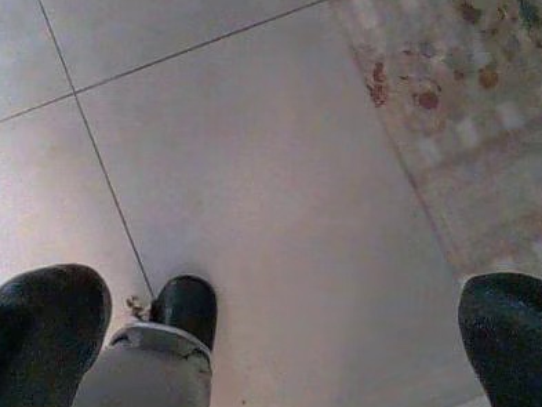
**How far does the camera sit from the surface at (396, 71)?**
25.9 inches

**The surface at (494, 342) — depth?**
3.6 inches

**Depth reading at the surface at (79, 97)?**
24.0 inches

**I want to know how far the surface at (233, 206) is from the camera.**
24.7 inches

